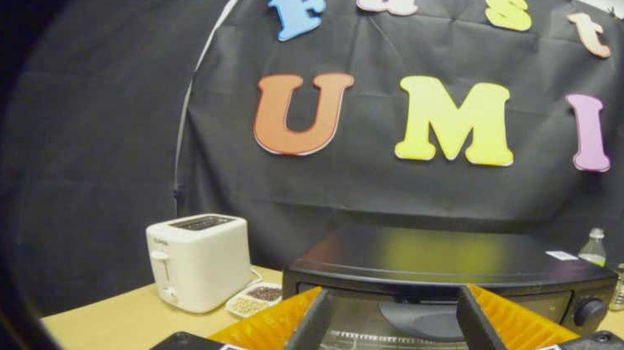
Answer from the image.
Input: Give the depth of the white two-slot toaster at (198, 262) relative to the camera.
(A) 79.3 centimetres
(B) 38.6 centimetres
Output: B
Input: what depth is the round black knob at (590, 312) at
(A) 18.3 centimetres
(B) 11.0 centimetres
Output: B
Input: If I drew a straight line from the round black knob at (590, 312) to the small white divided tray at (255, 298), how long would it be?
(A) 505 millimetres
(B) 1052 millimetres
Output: A
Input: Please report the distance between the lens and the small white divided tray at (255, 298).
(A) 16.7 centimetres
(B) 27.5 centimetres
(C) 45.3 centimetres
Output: C
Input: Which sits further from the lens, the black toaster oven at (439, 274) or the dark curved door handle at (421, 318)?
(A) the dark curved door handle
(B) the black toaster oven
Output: B
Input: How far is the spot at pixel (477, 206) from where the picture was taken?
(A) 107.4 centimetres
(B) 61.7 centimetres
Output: B
